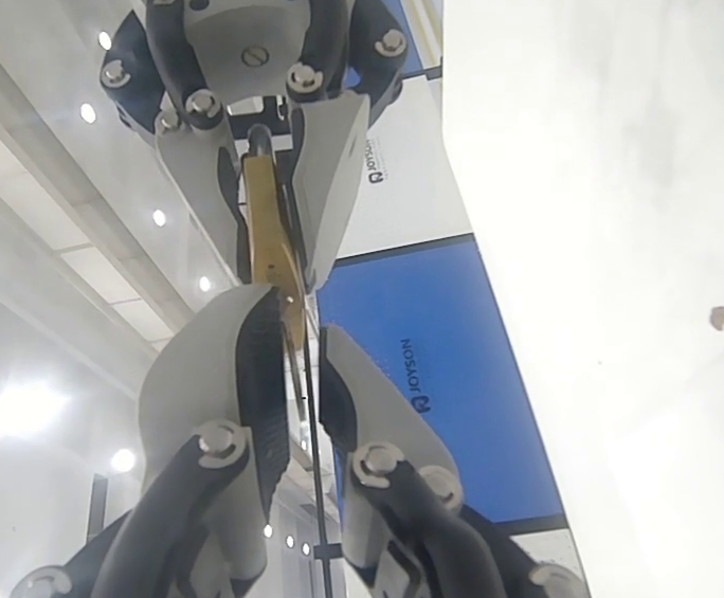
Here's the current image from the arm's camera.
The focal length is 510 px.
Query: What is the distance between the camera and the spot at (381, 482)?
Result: It's roughly 8.7 cm from the lens.
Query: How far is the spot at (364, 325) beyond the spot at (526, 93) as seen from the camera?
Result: Around 214.0 cm deeper.
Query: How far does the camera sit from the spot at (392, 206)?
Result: 298.8 cm, roughly.
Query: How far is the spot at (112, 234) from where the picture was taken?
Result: Looks like 488.9 cm.
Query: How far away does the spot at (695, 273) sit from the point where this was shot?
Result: Maybe 26.1 cm.
